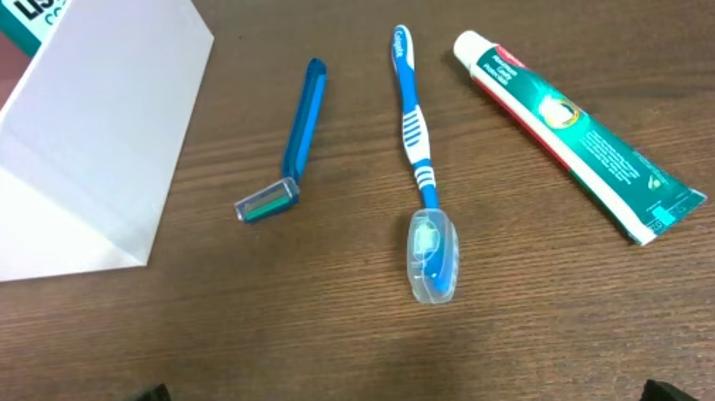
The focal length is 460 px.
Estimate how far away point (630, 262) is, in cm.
18.9
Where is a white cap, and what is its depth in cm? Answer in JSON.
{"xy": [471, 46], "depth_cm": 24.3}
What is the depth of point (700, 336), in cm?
16.9
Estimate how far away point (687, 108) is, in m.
0.221
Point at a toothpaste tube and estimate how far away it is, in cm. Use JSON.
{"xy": [647, 200], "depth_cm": 19.1}
